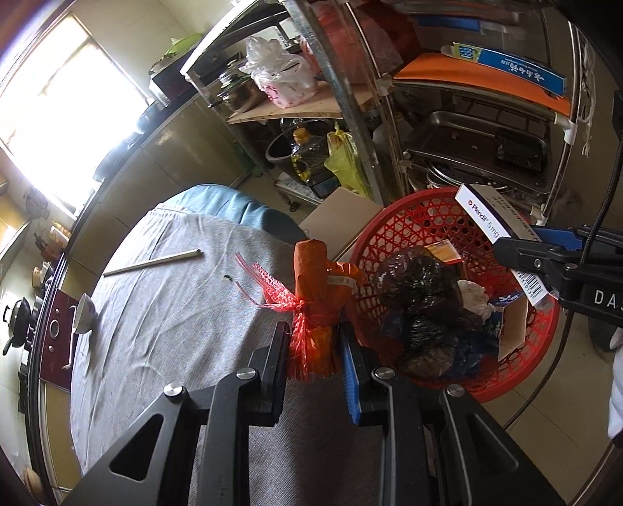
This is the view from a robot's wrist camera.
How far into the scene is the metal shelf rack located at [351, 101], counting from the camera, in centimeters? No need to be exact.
about 34 cm
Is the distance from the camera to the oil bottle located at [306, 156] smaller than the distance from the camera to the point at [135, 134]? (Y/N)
Y
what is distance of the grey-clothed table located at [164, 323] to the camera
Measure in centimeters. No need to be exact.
about 28 cm
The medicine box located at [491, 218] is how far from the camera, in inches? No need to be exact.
about 5 in
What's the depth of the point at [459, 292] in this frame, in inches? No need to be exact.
about 8 in
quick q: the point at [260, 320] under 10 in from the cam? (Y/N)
Y
